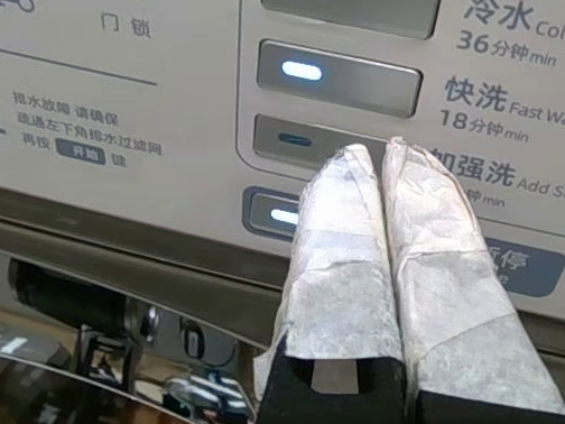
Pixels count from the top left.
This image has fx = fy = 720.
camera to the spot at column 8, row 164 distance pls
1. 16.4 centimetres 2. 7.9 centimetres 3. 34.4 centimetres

1.

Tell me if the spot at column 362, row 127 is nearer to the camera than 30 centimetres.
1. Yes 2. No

1.

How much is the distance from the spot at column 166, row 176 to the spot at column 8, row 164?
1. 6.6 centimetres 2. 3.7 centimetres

2.

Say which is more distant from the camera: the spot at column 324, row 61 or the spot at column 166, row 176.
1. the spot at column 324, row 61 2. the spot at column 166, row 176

2.

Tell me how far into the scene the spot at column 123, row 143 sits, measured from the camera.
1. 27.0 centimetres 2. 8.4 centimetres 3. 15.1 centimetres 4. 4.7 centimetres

3.

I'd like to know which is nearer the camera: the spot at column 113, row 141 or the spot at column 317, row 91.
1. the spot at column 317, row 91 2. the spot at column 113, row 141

1.

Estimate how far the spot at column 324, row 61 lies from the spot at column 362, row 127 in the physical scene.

1.5 centimetres.

